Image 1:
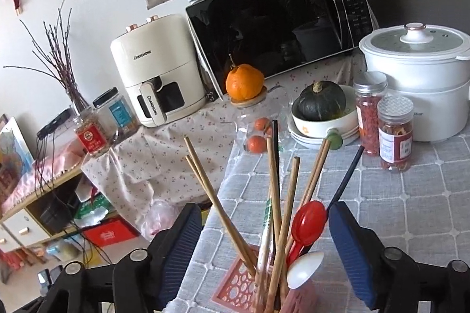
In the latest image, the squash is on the right.
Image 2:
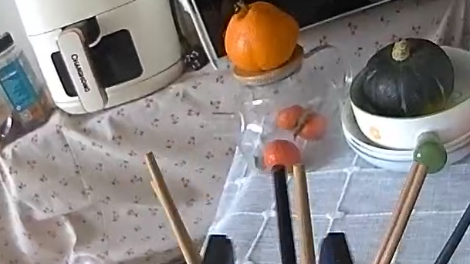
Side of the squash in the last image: right.
